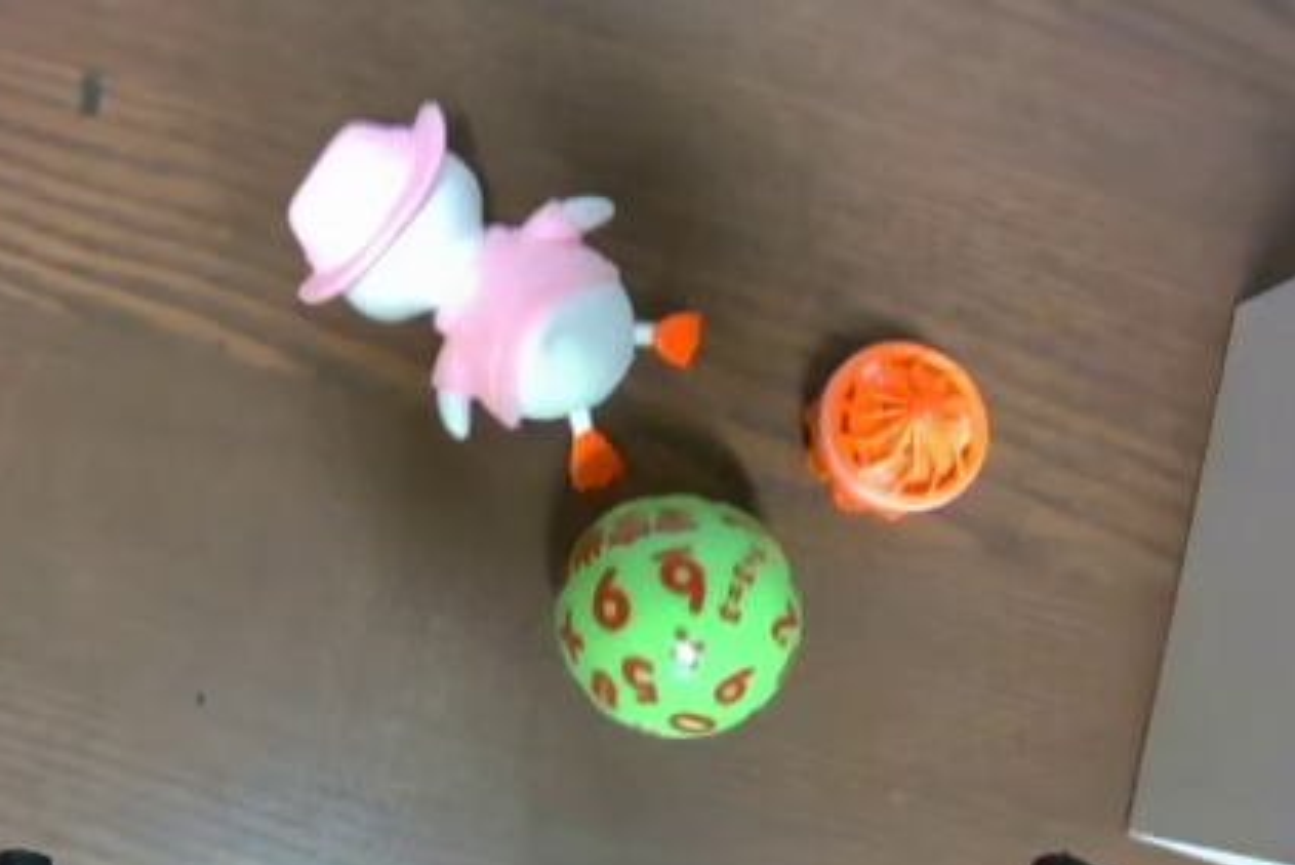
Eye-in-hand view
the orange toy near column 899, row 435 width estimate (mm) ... 56
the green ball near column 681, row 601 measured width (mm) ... 61
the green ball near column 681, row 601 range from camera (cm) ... 25
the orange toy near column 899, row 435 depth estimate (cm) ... 30
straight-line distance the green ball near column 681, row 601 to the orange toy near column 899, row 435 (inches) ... 4
